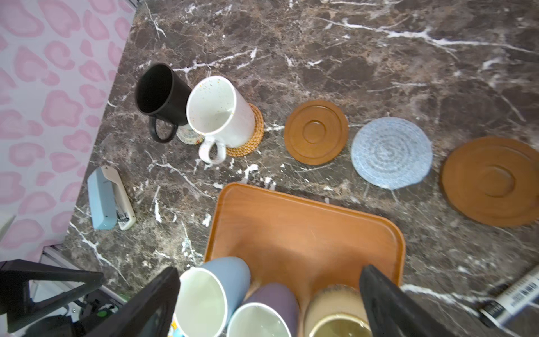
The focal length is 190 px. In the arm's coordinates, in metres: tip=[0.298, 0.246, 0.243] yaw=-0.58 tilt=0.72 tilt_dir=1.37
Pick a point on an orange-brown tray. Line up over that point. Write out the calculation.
Orange-brown tray: at (306, 243)
Where the gripper would land: (312, 230)
Gap right in the image ≈ -0.011 m
Gap up in the image ≈ -0.020 m
Image right, in the arm's axes = (cos(yaw), sin(yaw)) = (cos(-0.58), sin(-0.58)) = (0.836, -0.548)
Image up, in the arm's axes = (-sin(yaw), cos(yaw)) = (0.548, 0.836)
Move = gap right × image right + gap up × image up = -0.011 × (0.836, -0.548) + (-0.020) × (0.548, 0.836) = (-0.020, -0.011) m
Target = tip + move = (0.298, 0.246) + (-0.020, -0.011) = (0.278, 0.235) m
Distance to move = √((-0.020)² + (-0.011)²) = 0.023 m
Lined up before the move (within 0.02 m)? 0.023 ≥ 0.02, so no
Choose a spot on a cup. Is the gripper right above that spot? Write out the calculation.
Cup: at (219, 113)
Where the gripper would land: (312, 230)
Gap right in the image ≈ -0.166 m
Gap up in the image ≈ 0.204 m
Image right, in the arm's axes = (cos(yaw), sin(yaw)) = (cos(-0.58), sin(-0.58)) = (0.836, -0.548)
Image up, in the arm's axes = (-sin(yaw), cos(yaw)) = (0.548, 0.836)
Move = gap right × image right + gap up × image up = -0.166 × (0.836, -0.548) + 0.204 × (0.548, 0.836) = (-0.027, 0.262) m
Target = tip + move = (0.298, 0.246) + (-0.027, 0.262) = (0.271, 0.508) m
Distance to move = √((-0.027)² + 0.262²) = 0.263 m
Lined up (within 0.02 m)? 0.263 ≥ 0.02, so no
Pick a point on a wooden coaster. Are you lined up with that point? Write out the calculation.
Wooden coaster: at (248, 148)
Where the gripper would land: (312, 230)
Gap right in the image ≈ -0.117 m
Gap up in the image ≈ 0.140 m
Image right, in the arm's axes = (cos(yaw), sin(yaw)) = (cos(-0.58), sin(-0.58)) = (0.836, -0.548)
Image up, in the arm's axes = (-sin(yaw), cos(yaw)) = (0.548, 0.836)
Move = gap right × image right + gap up × image up = -0.117 × (0.836, -0.548) + 0.140 × (0.548, 0.836) = (-0.021, 0.181) m
Target = tip + move = (0.298, 0.246) + (-0.021, 0.181) = (0.277, 0.427) m
Distance to move = √((-0.021)² + 0.181²) = 0.182 m
Lined up (within 0.02 m)? 0.182 ≥ 0.02, so no
